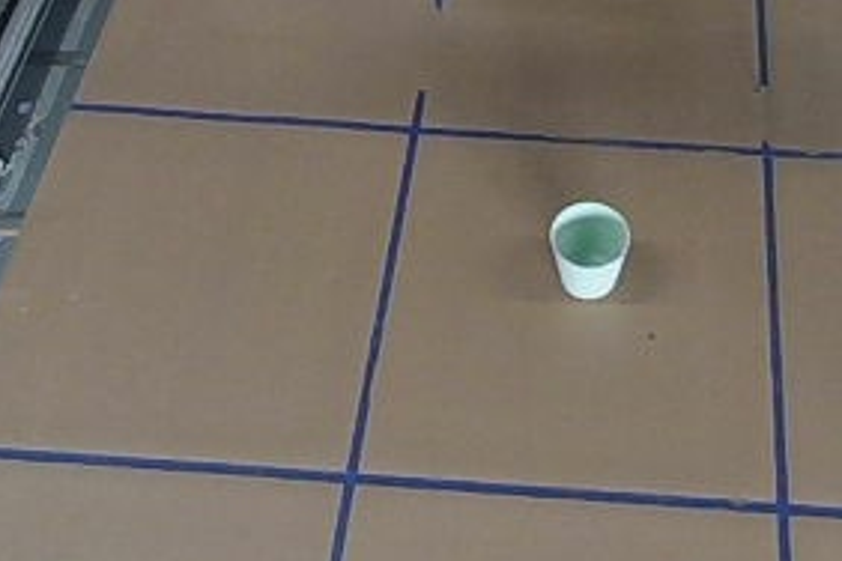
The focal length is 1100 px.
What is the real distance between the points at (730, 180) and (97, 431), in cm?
69.3
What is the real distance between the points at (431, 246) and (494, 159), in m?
0.125
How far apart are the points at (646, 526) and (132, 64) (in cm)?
80.0
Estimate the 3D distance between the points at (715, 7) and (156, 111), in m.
0.676
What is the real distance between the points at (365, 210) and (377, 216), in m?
0.017
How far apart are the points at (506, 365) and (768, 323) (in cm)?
26.8
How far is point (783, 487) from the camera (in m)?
1.023
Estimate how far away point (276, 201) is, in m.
1.199
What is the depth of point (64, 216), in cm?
118.6
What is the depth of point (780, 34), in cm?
134.8
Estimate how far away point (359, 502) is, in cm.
101.1
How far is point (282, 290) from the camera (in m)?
1.137
